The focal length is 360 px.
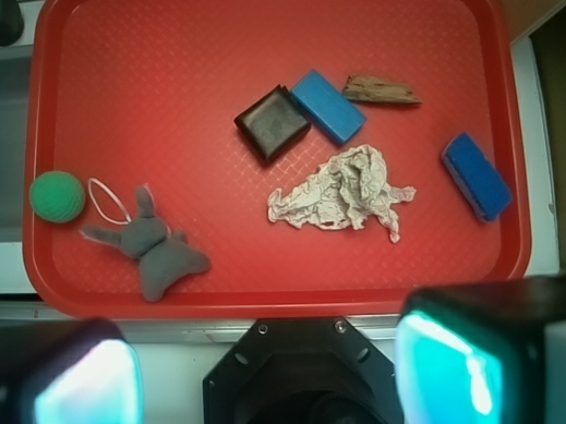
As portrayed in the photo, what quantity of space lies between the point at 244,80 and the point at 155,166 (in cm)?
10.7

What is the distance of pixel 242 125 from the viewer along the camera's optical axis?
0.287m

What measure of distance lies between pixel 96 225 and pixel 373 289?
9.26 inches

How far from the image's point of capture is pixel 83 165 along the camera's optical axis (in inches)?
11.64

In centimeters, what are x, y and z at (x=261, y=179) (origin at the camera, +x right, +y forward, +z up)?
(-1.8, 30.2, 2.7)

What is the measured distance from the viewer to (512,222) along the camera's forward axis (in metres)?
0.301

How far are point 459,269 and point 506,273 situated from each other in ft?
0.127

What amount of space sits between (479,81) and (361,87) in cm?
11.3

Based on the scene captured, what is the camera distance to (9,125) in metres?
0.298

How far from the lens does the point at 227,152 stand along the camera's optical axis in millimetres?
303

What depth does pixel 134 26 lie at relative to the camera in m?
0.309

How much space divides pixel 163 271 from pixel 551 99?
0.371m

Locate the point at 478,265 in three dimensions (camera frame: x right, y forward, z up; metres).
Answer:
(0.166, 0.305, -0.045)

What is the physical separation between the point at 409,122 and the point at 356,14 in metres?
0.109

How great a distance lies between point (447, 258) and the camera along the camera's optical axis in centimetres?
30.4

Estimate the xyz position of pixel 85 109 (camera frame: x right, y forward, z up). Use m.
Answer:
(-0.171, 0.301, 0.089)

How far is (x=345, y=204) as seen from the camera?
29.9cm

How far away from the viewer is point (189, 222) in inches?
11.66
